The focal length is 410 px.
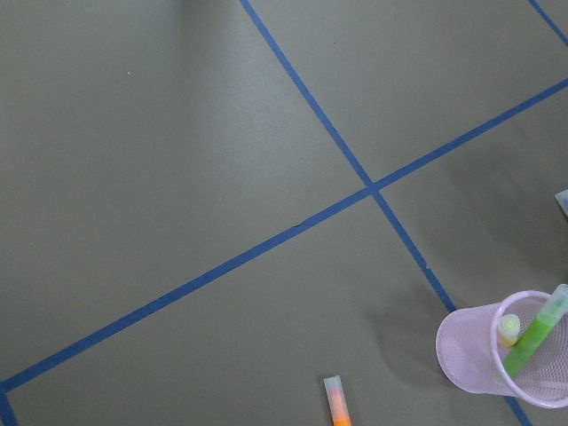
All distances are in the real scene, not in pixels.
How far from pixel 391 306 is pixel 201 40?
373 mm

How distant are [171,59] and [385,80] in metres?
0.260

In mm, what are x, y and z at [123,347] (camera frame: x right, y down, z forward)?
(-145, 120, 372)

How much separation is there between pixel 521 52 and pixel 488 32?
5.3 cm

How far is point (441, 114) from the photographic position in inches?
20.13

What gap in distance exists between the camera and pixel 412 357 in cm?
41.0

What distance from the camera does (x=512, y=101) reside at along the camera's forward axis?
0.537 m

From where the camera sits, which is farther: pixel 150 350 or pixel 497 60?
pixel 497 60

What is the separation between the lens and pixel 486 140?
0.510 meters

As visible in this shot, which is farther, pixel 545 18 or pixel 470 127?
pixel 545 18

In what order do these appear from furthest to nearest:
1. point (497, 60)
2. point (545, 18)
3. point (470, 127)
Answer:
point (545, 18), point (497, 60), point (470, 127)

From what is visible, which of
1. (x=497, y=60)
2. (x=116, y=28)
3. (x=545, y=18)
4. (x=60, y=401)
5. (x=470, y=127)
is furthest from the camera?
(x=545, y=18)

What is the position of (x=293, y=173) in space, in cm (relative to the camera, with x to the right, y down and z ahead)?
(1.0, -4.5, 45.4)

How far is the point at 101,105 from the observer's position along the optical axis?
0.443 m

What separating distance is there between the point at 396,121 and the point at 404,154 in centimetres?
4.5

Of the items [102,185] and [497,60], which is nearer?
[102,185]

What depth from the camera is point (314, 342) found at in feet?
1.312

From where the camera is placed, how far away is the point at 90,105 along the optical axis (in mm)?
441

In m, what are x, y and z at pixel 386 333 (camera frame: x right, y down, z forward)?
(0.103, 0.119, 0.414)

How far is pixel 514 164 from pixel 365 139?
0.191 metres

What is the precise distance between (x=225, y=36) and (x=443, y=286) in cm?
38.2

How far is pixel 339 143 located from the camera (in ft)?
1.559

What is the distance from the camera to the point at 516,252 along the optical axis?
0.466m
